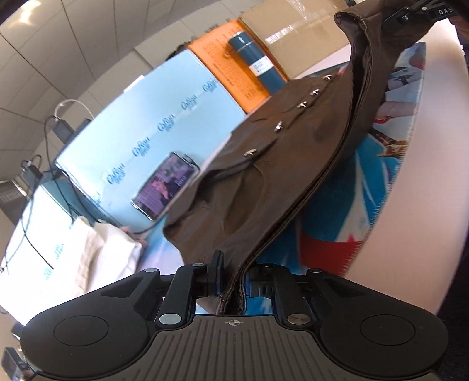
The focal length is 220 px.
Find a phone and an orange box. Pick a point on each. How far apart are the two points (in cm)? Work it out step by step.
Phone: pixel (154, 199), depth ≈ 49.2 cm
Orange box: pixel (212, 48), depth ≈ 54.7 cm
Difference in the image plane ≈ 48.0 cm
Depth difference = 54.7 − 49.2 = 5.5 cm
Distance = √(difference in the image plane² + depth difference²) = √(48.0² + 5.5²) = 48.3 cm
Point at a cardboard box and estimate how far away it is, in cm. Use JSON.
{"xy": [300, 33], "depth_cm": 55.3}
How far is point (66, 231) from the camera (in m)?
0.411
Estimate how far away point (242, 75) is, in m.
0.603
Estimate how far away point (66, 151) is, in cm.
38.4
